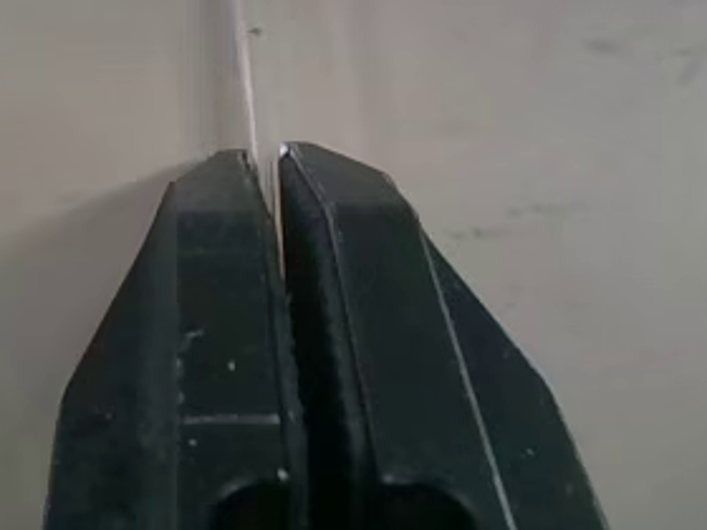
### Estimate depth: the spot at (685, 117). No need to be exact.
0.11 meters.

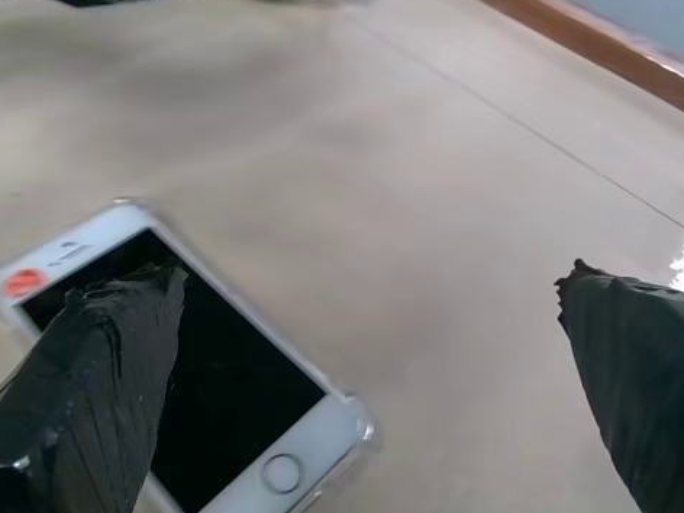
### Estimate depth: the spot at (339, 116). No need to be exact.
0.24 meters.

